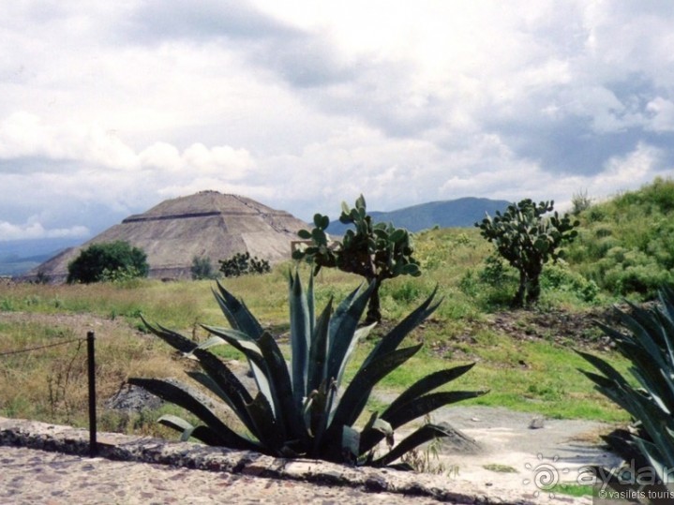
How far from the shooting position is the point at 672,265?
19521mm

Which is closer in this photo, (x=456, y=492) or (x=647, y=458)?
(x=647, y=458)

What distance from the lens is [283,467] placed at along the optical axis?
4.67 metres

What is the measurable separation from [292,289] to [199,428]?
1141mm

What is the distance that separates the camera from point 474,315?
1515 centimetres

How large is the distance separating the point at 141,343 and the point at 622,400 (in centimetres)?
829

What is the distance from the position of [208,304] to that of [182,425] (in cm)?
1264

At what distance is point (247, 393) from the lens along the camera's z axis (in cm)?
559

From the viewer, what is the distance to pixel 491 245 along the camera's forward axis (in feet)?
83.3

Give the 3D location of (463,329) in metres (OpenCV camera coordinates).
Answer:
(2.21, 1.34, 14.14)

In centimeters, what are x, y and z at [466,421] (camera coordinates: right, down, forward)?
(139, 182, 872)

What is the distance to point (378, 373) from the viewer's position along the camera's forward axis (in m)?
5.11

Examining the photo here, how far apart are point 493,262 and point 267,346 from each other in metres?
15.4

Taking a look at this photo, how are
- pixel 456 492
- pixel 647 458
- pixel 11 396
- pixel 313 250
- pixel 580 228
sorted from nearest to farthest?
pixel 647 458
pixel 456 492
pixel 11 396
pixel 313 250
pixel 580 228

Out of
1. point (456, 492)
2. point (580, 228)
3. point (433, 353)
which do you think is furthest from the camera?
point (580, 228)

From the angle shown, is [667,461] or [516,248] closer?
[667,461]

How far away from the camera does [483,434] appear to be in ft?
26.2

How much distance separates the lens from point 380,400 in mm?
9391

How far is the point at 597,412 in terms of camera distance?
9.36 m

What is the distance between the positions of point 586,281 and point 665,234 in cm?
361

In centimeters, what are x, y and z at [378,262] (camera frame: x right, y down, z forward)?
(79, 20, 1549)

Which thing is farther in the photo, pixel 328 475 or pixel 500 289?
pixel 500 289

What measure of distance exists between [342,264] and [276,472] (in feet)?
35.1
